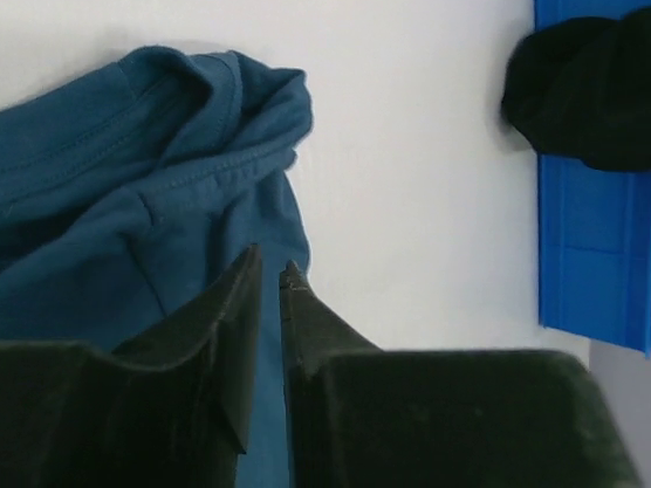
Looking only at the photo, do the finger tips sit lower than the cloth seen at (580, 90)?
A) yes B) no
A)
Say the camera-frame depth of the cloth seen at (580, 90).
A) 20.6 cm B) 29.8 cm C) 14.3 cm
B)
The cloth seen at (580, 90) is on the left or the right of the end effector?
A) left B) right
B)
